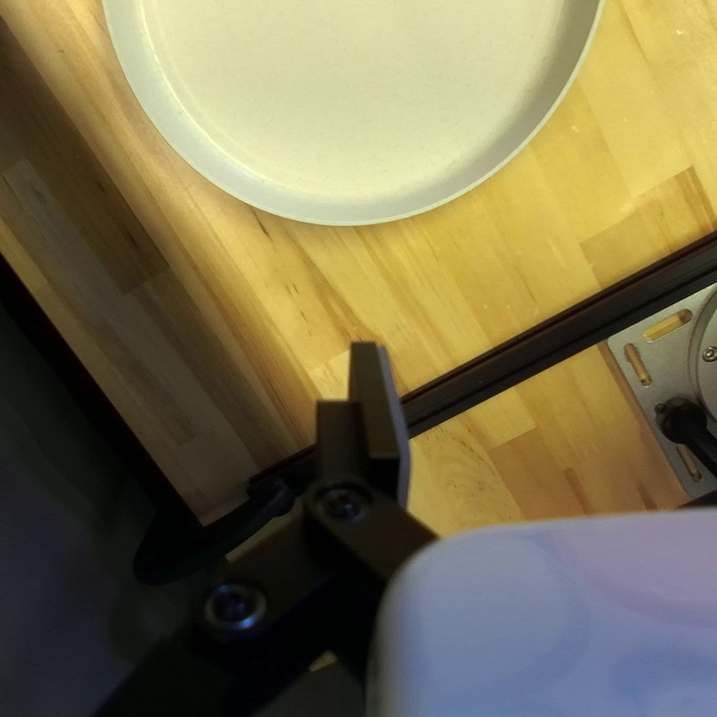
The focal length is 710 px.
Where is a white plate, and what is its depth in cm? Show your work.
Location: (345, 108)
Edge pixels: (146, 112), (550, 112)
Apparent span = 550 − 146 = 404 px
Physical span ≈ 21.3 cm
Distance = focal length × physical span ÷ apparent span = 710 × 21.3 ÷ 404 = 37.4 cm
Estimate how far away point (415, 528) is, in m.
0.098
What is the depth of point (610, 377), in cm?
42.7
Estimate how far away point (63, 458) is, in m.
0.502
